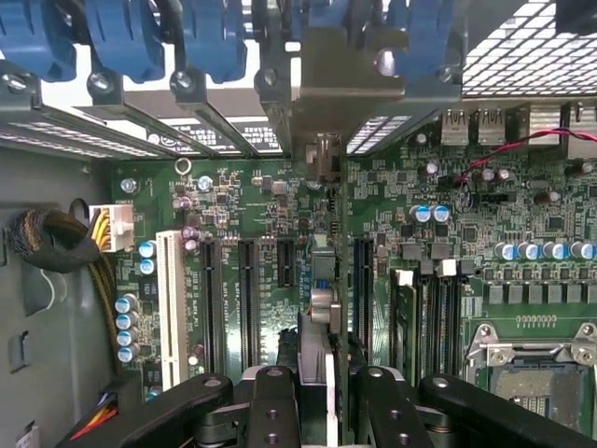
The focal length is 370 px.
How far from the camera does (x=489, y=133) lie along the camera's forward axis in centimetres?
17.7

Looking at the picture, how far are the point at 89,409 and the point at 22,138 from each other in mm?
138

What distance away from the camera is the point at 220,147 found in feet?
0.547

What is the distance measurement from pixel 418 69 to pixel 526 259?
0.160 metres

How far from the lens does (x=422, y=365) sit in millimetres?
200

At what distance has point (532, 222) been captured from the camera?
0.195m

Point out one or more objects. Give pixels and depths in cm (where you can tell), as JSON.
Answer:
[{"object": "CPU socket", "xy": [533, 364], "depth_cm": 19.8}, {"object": "gpu", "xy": [319, 322]}, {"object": "green motherboard", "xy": [261, 197], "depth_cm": 19.7}]

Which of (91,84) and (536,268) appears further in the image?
(536,268)

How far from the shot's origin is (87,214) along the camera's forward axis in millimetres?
191

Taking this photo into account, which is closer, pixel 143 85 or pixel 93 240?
pixel 143 85

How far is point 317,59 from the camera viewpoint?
8.3 centimetres

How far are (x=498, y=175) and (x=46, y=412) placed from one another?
23.7 centimetres

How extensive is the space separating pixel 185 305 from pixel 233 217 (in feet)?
0.179

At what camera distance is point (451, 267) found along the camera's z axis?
0.179 m

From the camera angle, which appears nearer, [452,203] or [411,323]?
[411,323]

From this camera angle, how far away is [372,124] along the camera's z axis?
4.39 inches

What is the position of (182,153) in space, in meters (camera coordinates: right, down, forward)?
(-0.058, -0.037, 0.183)

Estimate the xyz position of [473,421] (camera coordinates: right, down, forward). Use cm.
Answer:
(4.2, 4.6, 8.7)
